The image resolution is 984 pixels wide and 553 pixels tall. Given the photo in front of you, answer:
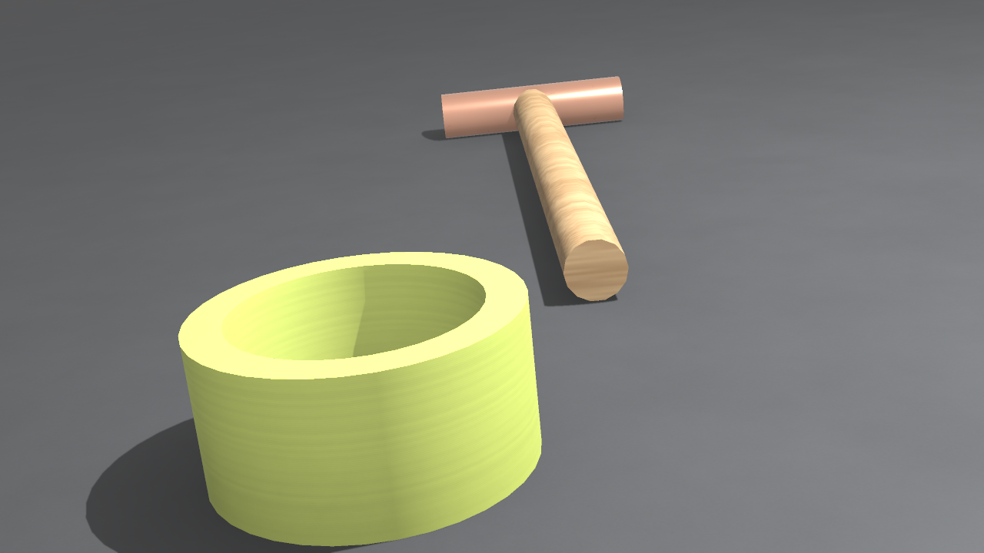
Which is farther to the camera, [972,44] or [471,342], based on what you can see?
[972,44]

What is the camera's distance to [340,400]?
0.32 metres

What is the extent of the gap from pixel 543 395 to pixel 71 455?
0.15 metres

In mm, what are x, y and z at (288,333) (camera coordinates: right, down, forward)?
(-64, 18, 393)

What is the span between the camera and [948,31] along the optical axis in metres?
0.97

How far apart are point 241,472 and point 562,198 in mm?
240

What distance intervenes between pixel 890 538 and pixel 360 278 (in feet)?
0.58

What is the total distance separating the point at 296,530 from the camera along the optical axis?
0.33m

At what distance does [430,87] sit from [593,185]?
33.9cm

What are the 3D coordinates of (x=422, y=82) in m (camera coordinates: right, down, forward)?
(-0.054, -0.150, 0.974)

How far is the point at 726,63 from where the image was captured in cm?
92.8

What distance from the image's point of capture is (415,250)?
56.7 cm

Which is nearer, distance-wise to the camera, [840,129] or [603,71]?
[840,129]

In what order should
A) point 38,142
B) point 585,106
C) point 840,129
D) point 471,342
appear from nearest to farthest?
point 471,342, point 840,129, point 585,106, point 38,142

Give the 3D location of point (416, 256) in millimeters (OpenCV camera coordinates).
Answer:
(-24, -6, 401)

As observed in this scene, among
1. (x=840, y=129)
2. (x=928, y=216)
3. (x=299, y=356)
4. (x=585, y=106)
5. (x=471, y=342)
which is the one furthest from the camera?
(x=585, y=106)

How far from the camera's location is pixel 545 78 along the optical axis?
3.081ft

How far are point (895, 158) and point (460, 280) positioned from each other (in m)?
0.34

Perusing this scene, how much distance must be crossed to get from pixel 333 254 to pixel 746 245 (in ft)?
0.61

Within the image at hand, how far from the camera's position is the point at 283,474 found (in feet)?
1.07

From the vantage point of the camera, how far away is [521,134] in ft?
2.29

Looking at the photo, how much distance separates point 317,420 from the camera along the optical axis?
0.32 metres

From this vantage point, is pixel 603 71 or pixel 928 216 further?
pixel 603 71
